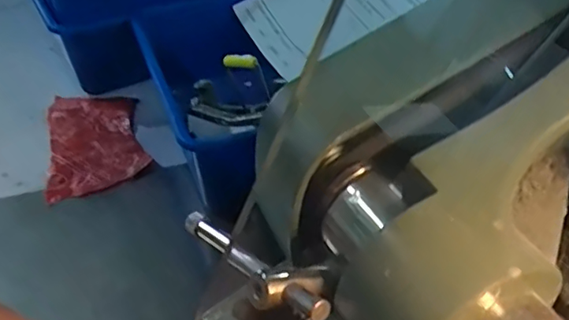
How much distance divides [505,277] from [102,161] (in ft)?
0.985

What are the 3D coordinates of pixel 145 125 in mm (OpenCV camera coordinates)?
(-96, -24, 404)

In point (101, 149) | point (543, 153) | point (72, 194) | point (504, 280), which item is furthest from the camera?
point (101, 149)

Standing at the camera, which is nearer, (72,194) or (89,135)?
(72,194)

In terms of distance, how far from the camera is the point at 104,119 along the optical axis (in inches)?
16.04

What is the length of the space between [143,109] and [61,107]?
2.36 inches

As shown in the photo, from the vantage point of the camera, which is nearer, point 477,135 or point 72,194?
point 477,135

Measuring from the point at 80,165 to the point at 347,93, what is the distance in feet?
0.804

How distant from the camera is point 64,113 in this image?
0.419m

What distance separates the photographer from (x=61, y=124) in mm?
416

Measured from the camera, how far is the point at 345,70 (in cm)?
19.9

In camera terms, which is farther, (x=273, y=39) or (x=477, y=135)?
(x=273, y=39)

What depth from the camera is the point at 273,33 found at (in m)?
0.368

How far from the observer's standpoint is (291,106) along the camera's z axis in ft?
0.623

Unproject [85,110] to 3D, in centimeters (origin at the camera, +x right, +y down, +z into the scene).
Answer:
(-14.1, -3.5, 41.3)

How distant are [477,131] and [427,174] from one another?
0.022 m

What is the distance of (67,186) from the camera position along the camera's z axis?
362 millimetres

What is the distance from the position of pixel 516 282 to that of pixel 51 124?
34.8cm

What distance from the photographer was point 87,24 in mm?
422

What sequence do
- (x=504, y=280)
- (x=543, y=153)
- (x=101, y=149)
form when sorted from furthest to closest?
(x=101, y=149)
(x=543, y=153)
(x=504, y=280)

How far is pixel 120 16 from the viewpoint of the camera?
409 millimetres

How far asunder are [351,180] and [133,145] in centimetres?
25.1

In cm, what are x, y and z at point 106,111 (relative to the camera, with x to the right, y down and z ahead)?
(-12.5, -3.4, 41.2)
